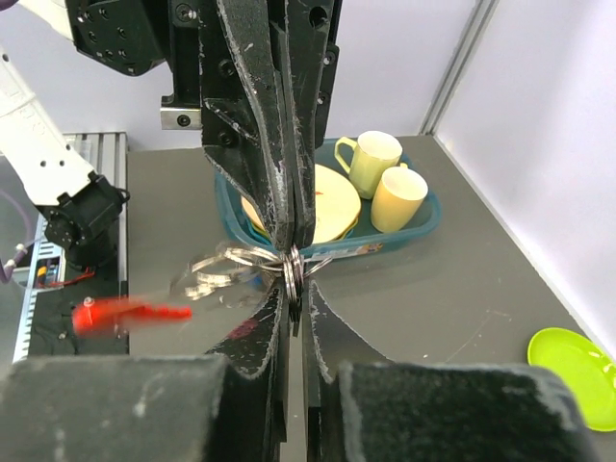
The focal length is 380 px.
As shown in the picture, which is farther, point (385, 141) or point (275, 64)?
point (385, 141)

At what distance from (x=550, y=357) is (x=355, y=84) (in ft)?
2.110

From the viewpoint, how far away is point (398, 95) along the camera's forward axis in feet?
2.936

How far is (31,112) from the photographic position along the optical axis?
0.396 metres

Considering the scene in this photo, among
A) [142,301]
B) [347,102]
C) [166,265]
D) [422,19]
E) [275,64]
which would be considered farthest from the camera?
[347,102]

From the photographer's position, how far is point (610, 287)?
2.021ft

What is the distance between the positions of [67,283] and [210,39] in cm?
51.0

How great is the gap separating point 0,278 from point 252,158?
22.00 inches

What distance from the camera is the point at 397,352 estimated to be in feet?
1.811

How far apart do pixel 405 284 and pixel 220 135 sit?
1.736ft

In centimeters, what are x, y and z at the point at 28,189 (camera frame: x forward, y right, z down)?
(43.2, -32.4, -5.2)

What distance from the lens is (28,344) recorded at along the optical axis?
1.546ft

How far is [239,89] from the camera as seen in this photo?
0.156 meters

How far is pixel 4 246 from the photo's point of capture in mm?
556

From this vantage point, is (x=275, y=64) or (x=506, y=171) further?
(x=506, y=171)

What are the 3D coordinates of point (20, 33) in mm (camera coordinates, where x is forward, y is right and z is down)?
(589, -453, -317)

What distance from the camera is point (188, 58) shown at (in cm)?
15.8

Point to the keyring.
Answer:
(294, 272)
